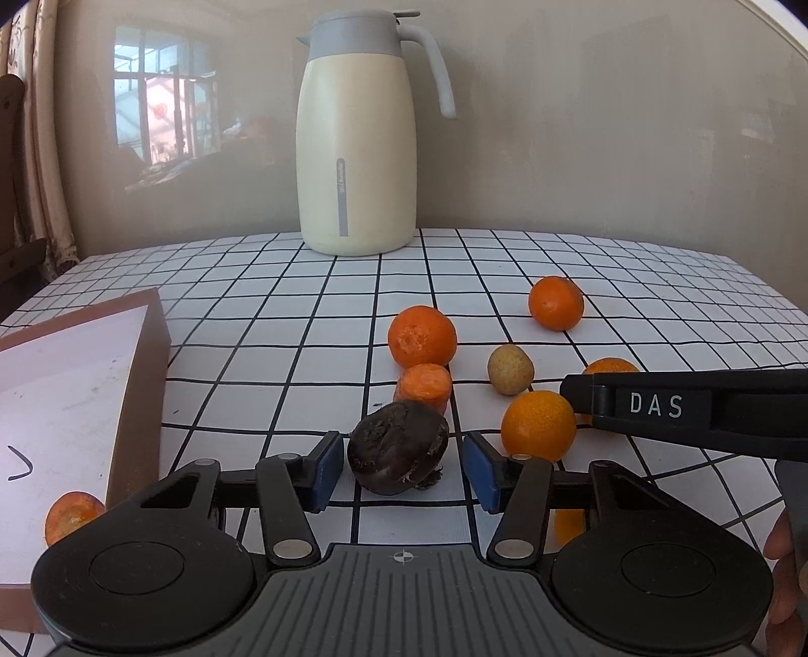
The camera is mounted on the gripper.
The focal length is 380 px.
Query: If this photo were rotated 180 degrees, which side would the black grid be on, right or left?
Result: right
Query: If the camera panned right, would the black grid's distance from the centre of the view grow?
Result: yes
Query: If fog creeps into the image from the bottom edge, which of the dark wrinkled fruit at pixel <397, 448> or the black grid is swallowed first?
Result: the dark wrinkled fruit
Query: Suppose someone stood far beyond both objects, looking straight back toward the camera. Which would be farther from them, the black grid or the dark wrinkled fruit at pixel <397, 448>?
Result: the dark wrinkled fruit
